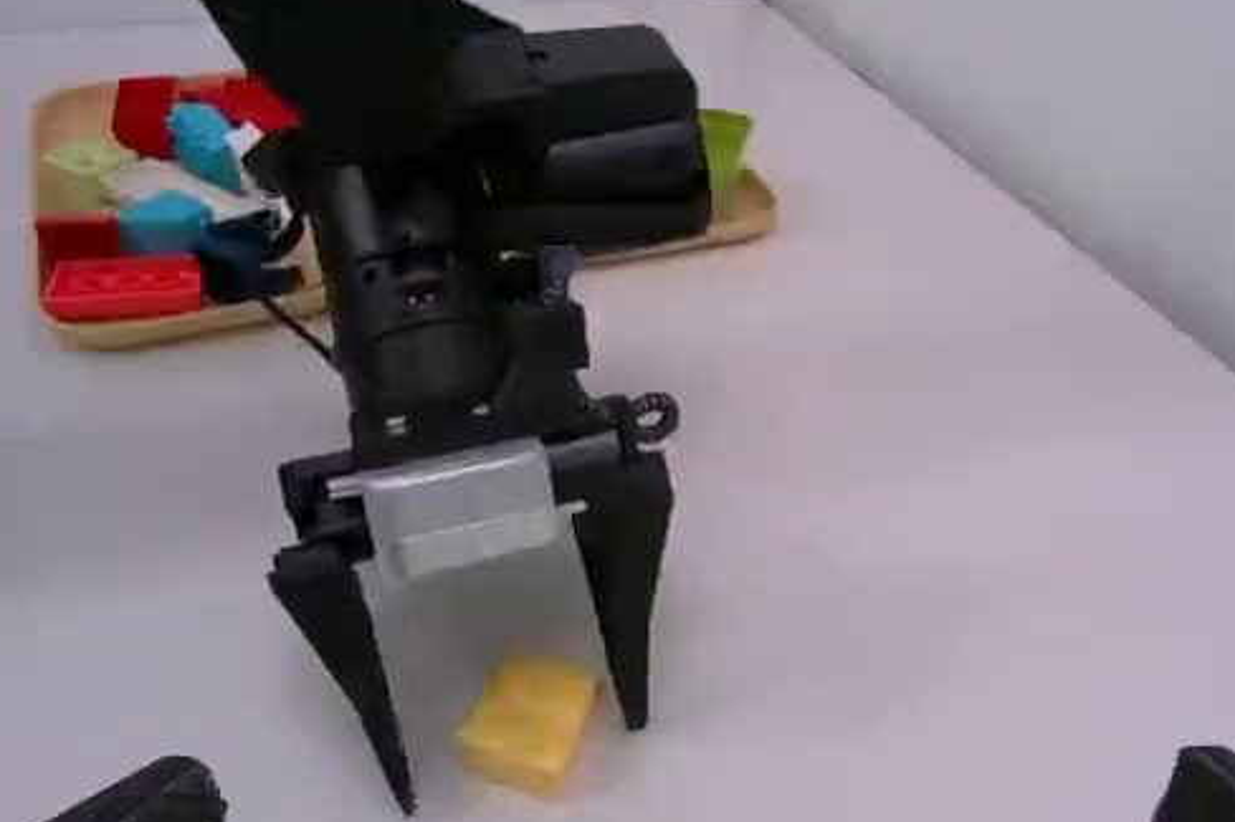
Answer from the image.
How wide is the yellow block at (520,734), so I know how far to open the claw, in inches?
About 1.3 inches
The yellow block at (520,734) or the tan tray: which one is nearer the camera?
The yellow block
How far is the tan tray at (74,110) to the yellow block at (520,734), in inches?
About 20.4 inches
